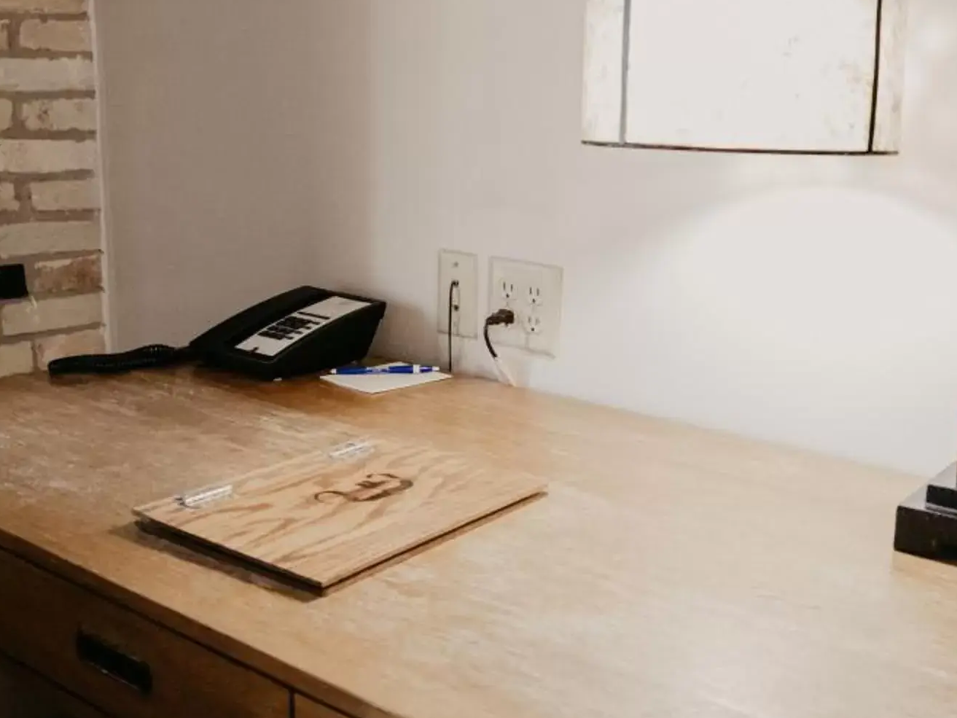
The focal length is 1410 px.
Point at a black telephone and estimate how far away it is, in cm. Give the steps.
Location: (261, 341)
Edge pixels: (51, 372), (383, 315)
Size in the image = √((383 − 51)² + (372 − 315)²) = 337 px
Physical size ≈ 36.6 cm
Depth = focal length × physical size / size in the image = 1410 × 36.6 / 337 = 153.1 cm
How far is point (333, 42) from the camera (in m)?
1.620
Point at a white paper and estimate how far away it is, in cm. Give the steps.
Location: (381, 383)
Edge pixels: (324, 378), (451, 378)
Size in the image = 451 − 324 = 127 px
Physical size ≈ 13.3 cm
Depth = focal length × physical size / size in the image = 1410 × 13.3 / 127 = 147.7 cm
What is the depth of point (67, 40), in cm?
186.2
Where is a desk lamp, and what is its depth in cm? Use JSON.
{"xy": [831, 76], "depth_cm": 101.3}
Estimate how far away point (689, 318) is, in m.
1.361
